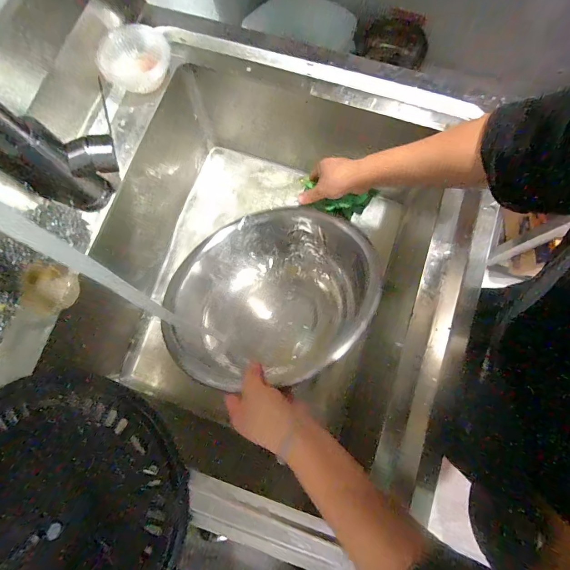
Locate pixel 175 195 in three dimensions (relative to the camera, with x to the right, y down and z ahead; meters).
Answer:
(-0.208, -0.170, 0.605)

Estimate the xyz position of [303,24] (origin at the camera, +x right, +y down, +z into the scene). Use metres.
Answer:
(0.046, -0.633, 0.778)

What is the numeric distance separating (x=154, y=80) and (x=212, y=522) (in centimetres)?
54.5

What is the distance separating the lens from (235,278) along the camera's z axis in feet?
1.67

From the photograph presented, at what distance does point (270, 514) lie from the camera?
1.106ft

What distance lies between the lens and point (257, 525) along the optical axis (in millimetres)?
338

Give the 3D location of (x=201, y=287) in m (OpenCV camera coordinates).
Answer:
(-0.129, 0.004, 0.496)

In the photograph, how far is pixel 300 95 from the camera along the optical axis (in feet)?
1.47

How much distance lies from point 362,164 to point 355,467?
33.1cm

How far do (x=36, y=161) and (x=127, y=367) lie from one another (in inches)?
14.20

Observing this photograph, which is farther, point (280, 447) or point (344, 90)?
point (344, 90)

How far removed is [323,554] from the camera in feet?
1.07

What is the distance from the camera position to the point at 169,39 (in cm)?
45.0

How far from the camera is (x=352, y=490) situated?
268 millimetres

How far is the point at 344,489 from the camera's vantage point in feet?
0.88

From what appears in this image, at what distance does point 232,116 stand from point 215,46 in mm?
108

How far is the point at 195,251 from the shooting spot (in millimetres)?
501

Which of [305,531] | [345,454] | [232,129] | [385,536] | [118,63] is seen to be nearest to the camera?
[385,536]

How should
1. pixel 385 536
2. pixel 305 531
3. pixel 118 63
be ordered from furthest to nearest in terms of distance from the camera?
pixel 118 63, pixel 305 531, pixel 385 536

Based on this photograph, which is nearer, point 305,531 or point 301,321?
point 305,531

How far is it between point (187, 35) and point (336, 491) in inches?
22.96

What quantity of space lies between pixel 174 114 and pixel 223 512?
0.56m

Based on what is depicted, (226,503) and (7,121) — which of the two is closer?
(7,121)
